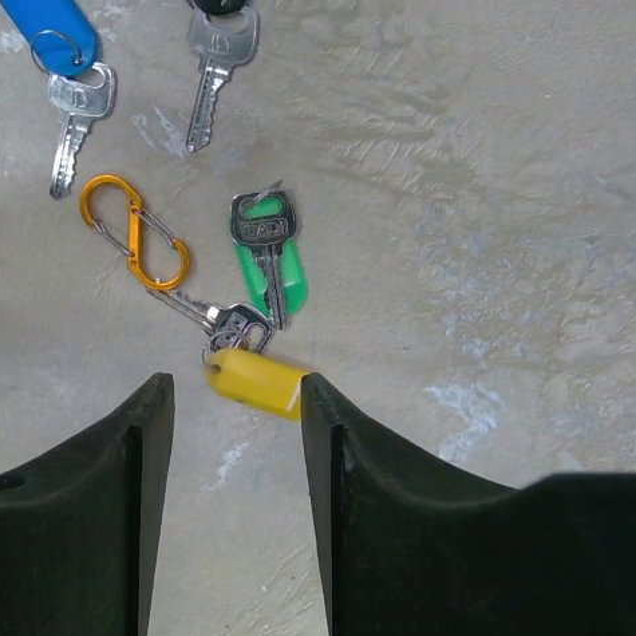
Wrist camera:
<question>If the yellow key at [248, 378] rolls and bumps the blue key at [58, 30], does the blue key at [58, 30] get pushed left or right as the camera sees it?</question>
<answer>left</answer>
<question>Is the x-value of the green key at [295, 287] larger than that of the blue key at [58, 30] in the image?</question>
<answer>yes</answer>
